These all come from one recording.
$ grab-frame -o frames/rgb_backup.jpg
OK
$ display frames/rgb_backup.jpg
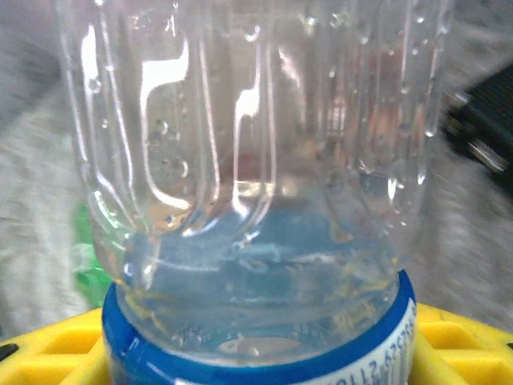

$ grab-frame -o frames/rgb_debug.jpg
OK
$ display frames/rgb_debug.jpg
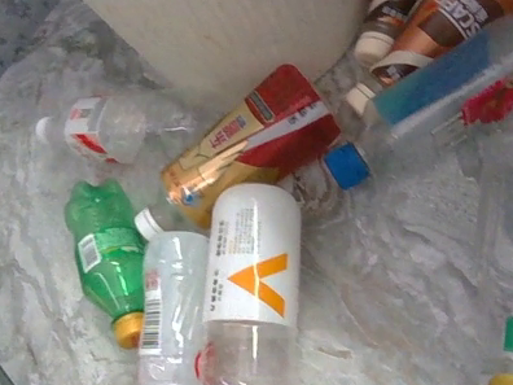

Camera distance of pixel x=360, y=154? It's roughly 37.0 cm from the lens.
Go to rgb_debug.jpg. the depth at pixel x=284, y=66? Depth: 40.0 cm.
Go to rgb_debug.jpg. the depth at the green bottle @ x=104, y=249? Approximately 40.5 cm.
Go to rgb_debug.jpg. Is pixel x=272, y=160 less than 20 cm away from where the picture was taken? nope
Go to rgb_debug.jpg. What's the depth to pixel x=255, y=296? I'd estimate 32.5 cm.
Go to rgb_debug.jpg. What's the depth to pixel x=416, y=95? Looks like 35.9 cm.
